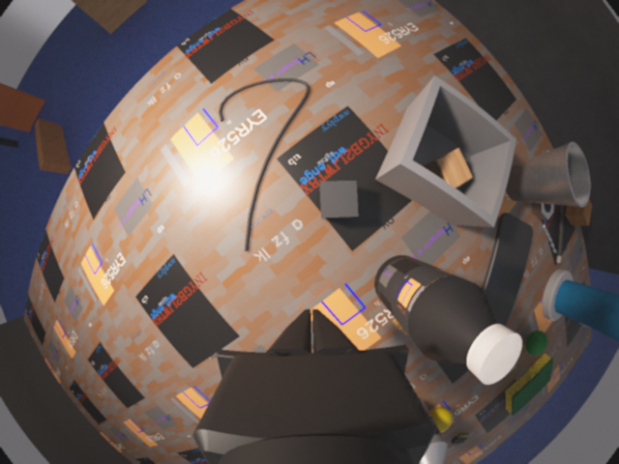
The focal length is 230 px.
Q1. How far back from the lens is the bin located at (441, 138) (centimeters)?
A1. 22.8 cm.

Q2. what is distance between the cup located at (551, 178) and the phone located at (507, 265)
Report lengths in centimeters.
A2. 13.2 cm.

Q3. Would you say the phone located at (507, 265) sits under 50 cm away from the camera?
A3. Yes.

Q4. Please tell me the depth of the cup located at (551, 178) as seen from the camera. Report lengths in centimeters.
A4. 14.3 cm.

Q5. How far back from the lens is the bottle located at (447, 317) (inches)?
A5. 4.4 in.

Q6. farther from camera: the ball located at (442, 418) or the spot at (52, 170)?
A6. The spot at (52, 170).

